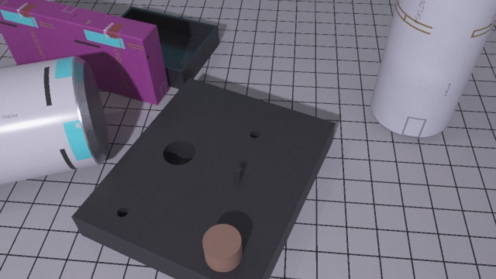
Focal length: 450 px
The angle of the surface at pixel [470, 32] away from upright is 0°.
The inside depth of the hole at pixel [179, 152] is 11 mm.
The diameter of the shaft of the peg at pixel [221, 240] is 18 mm.
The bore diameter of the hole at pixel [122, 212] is 6 mm.
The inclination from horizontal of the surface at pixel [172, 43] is 0°.
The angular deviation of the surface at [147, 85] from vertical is 0°.
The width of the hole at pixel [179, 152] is 19 mm.
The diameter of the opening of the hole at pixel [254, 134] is 6 mm.
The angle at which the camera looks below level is 48°.
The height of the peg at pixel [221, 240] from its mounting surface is 14 mm.
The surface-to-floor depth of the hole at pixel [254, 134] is 4 mm.
